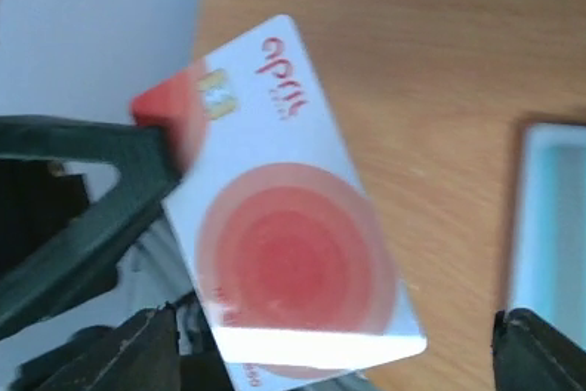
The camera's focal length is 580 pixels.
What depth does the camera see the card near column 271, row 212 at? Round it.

About 14 cm from the camera.

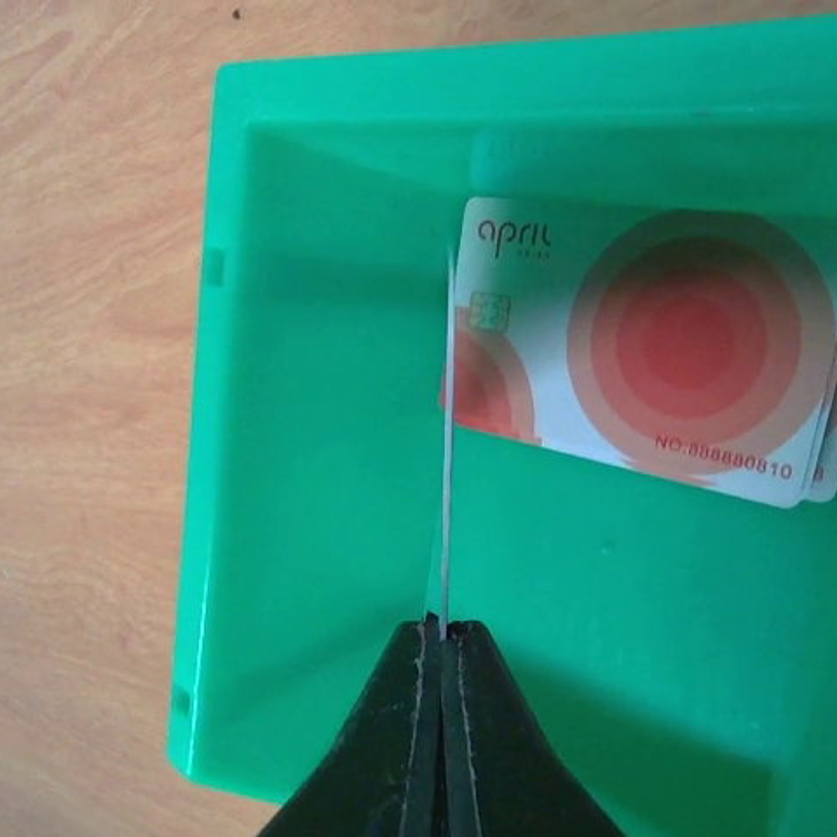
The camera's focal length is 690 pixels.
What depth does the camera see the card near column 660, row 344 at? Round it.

About 14 cm from the camera.

